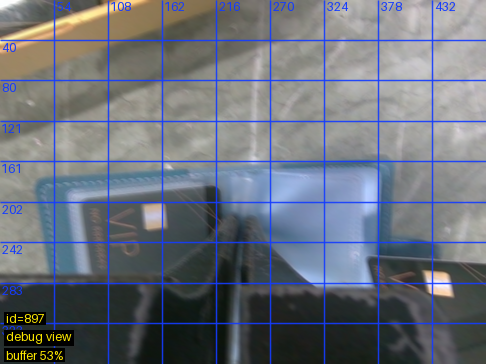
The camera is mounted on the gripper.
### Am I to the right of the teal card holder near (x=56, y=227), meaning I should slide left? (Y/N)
Y

